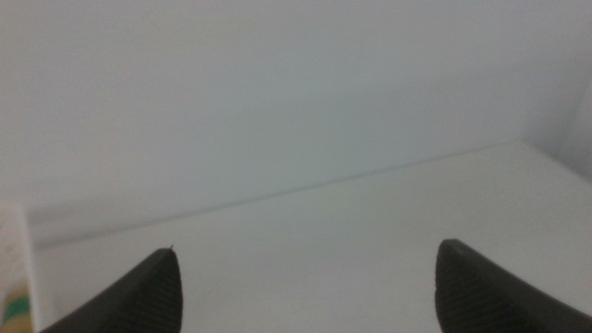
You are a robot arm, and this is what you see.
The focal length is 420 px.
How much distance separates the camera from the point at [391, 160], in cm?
75.7 cm
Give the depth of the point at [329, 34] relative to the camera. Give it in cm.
57.0 cm
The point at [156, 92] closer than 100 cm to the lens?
Yes
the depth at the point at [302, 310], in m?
0.521 m
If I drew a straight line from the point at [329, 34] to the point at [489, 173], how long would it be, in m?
0.391 m
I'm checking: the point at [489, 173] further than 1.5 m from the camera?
No
